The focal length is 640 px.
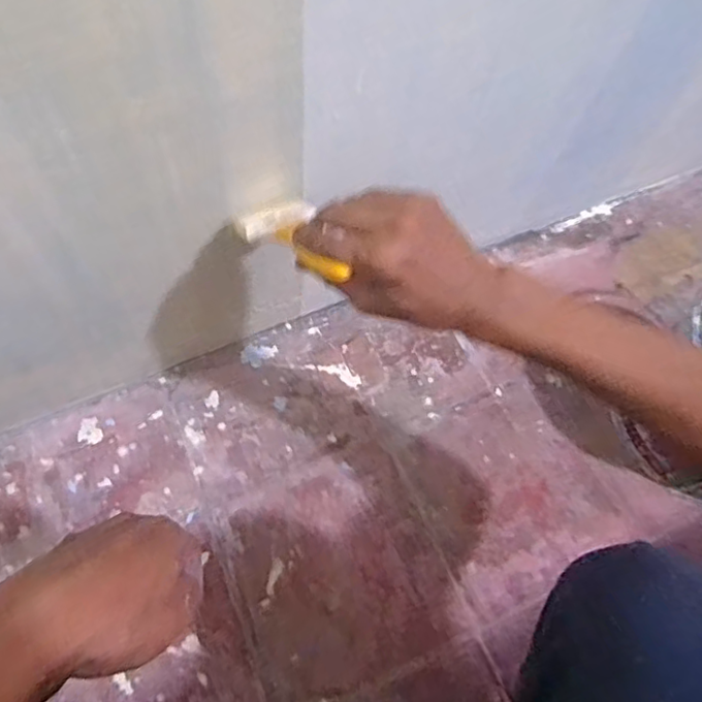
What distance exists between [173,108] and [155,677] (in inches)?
19.93

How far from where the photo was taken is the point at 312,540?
2.245 feet

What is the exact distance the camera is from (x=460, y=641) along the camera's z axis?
26.17 inches

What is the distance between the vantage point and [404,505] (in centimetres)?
70.6

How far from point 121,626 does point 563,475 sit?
544 millimetres

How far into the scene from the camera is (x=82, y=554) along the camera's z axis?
0.986ft

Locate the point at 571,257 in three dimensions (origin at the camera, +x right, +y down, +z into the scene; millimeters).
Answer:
(277, -125, 835)

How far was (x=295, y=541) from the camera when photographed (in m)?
0.682

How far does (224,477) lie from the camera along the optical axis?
69.9 cm

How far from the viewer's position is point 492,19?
453 millimetres

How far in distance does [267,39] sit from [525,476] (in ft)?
1.736

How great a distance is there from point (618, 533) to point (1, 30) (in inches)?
27.60

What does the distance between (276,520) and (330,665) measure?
13.3 centimetres

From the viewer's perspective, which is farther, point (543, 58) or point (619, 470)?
point (619, 470)

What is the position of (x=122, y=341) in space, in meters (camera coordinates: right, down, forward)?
(-0.230, -0.013, 0.632)

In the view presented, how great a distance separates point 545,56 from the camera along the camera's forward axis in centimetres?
52.3

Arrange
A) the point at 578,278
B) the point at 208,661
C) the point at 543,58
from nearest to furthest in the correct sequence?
the point at 543,58, the point at 208,661, the point at 578,278

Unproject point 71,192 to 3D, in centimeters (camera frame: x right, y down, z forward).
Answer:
(-19.5, -11.1, 42.0)

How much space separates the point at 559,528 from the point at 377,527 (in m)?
0.184

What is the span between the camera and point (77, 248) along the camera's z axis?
0.470 m

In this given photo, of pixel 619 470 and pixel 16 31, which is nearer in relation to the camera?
pixel 16 31

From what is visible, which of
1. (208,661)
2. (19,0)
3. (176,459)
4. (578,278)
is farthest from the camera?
(578,278)

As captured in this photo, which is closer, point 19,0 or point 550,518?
point 19,0
